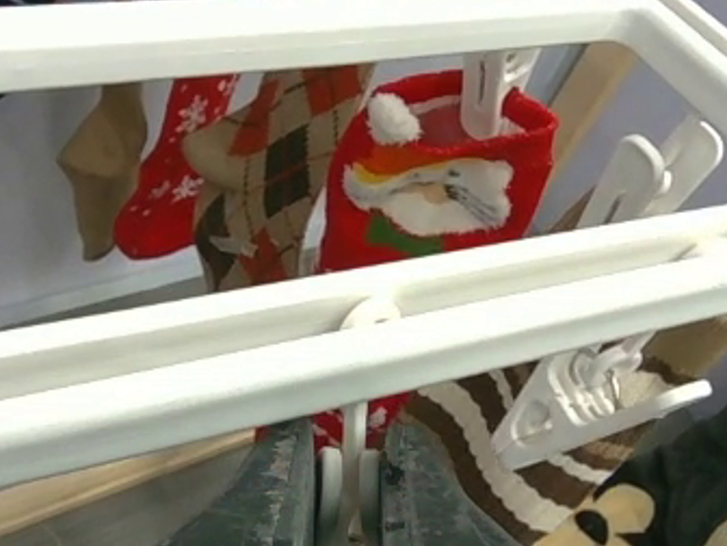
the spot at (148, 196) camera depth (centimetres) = 52.8
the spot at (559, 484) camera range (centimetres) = 22.4
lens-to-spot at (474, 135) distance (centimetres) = 27.9
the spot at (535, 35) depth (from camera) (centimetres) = 24.0
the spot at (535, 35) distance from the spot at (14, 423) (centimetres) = 17.1
